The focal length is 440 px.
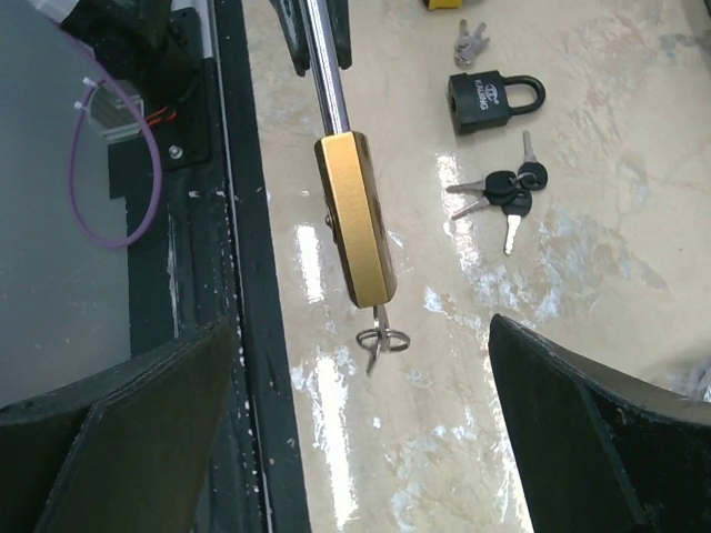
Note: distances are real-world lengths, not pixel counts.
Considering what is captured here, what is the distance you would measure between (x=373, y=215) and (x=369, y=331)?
0.287m

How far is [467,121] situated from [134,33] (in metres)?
0.297

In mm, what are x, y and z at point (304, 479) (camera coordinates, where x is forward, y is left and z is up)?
(376, 51, -178)

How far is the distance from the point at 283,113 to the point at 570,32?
304 millimetres

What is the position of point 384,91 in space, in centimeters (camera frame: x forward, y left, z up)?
(45.0, -2.1, 18.8)

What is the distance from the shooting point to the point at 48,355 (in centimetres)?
42.7

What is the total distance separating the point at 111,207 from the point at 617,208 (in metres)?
0.498

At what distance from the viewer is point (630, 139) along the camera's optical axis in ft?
1.322

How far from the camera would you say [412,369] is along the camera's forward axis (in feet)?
1.260

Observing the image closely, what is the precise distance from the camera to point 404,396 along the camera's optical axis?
380 mm

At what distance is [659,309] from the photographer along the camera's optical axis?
0.366m

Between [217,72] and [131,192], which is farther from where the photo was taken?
[217,72]

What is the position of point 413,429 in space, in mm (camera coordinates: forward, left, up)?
(373, -42, -133)

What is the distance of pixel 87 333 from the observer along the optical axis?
42.7 cm

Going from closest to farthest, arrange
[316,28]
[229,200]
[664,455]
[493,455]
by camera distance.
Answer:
[664,455] → [316,28] → [493,455] → [229,200]

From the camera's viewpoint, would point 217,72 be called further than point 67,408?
Yes

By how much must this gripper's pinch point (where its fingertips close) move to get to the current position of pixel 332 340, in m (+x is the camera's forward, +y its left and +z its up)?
(0.250, 0.027, -0.043)

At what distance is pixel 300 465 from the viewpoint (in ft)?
1.244

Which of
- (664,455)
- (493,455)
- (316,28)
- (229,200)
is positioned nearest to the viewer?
(664,455)

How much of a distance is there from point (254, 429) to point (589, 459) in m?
0.355

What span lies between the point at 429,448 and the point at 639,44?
0.433 metres

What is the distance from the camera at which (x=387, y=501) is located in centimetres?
36.2

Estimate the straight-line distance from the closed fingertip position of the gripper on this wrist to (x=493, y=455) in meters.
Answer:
0.271

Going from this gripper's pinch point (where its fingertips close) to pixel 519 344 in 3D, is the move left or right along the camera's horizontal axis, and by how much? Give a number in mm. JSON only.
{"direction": "right", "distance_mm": 43}

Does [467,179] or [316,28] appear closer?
[316,28]

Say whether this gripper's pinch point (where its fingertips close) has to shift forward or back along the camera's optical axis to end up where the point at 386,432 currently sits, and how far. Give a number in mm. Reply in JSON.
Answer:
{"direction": "forward", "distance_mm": 226}

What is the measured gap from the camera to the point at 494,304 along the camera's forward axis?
0.387 m
